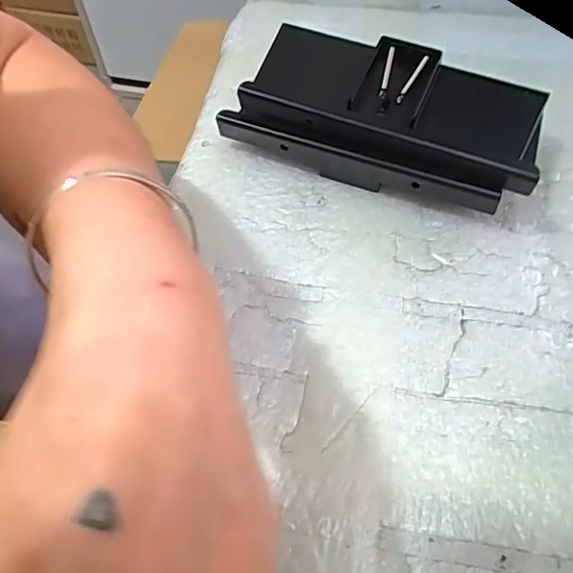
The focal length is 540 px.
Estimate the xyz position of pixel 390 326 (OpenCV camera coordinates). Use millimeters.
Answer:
(52, 20, 269)

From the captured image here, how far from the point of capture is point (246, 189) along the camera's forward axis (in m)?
0.321

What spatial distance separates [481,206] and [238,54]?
0.220 m

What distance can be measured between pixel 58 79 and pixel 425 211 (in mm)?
201

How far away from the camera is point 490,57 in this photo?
0.378 meters

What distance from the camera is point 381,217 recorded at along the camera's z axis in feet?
1.012

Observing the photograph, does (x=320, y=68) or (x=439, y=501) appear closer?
(x=439, y=501)

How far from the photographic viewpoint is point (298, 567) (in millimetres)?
211

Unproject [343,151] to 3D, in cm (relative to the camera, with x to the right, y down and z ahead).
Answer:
(3.2, -7.5, 30.0)

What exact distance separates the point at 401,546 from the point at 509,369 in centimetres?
9.6

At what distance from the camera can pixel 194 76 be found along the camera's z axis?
107.7cm

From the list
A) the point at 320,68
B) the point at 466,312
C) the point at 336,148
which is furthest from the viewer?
the point at 320,68

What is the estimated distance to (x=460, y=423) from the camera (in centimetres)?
24.2

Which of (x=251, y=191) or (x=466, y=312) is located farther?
(x=251, y=191)

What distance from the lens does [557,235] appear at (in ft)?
0.972

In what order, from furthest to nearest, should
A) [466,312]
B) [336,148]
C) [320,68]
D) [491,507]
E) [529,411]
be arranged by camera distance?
[320,68] > [336,148] > [466,312] > [529,411] > [491,507]

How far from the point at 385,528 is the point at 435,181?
17.4cm

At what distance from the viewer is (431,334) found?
0.268 meters

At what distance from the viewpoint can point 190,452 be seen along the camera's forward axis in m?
0.130

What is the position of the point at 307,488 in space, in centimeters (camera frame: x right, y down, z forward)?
(0.9, 8.6, 23.0)

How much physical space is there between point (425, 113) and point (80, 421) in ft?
0.834

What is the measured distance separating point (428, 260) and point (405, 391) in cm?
7.8

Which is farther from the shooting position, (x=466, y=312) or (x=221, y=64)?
(x=221, y=64)
